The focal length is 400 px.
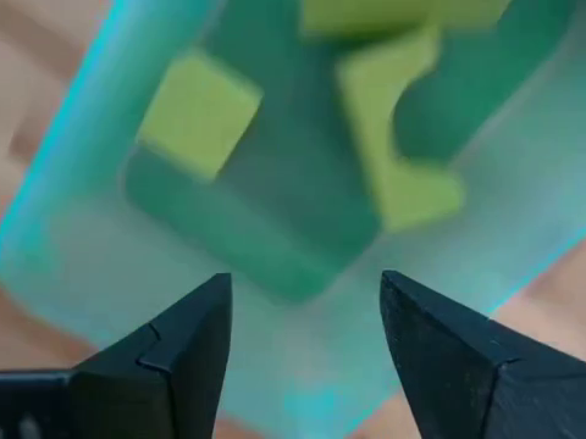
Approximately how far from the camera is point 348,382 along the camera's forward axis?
0.228 metres

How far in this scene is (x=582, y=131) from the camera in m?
0.163

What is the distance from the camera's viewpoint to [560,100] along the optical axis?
0.513 ft

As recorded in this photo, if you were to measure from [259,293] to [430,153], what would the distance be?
0.340ft

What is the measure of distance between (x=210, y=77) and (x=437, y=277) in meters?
0.146

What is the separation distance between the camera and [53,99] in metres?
0.159

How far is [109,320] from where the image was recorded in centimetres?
20.7

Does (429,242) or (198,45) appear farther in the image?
(429,242)

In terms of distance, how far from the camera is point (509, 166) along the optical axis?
170 mm

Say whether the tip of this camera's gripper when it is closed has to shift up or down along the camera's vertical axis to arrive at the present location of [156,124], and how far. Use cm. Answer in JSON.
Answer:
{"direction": "up", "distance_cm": 4.9}

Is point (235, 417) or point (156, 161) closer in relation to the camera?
point (156, 161)

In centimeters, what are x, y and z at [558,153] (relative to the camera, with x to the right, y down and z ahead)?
(10.9, -2.7, 16.7)

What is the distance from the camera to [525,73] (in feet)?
0.498

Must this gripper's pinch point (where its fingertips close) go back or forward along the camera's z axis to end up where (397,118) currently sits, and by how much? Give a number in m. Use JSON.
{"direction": "forward", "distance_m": 0.049}

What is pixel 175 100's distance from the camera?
0.123 m

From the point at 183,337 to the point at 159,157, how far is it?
0.373 feet

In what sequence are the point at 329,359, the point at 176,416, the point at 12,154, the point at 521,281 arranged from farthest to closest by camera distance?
1. the point at 329,359
2. the point at 521,281
3. the point at 12,154
4. the point at 176,416

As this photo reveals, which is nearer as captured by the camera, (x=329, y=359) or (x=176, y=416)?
(x=176, y=416)

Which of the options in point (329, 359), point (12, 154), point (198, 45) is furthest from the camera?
point (329, 359)

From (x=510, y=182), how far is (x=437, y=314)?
12.0 cm

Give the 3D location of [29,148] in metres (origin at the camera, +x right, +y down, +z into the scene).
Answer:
(-0.116, -0.032, 0.168)

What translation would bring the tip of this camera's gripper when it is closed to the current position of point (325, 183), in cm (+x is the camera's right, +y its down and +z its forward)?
(0.9, -3.4, 6.1)

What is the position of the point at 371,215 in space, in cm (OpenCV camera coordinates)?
(3.5, -0.2, 17.7)

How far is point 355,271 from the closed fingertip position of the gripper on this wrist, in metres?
0.087

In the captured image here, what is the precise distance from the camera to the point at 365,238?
182mm

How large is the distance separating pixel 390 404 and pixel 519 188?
0.143 m

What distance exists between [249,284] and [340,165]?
0.075 meters
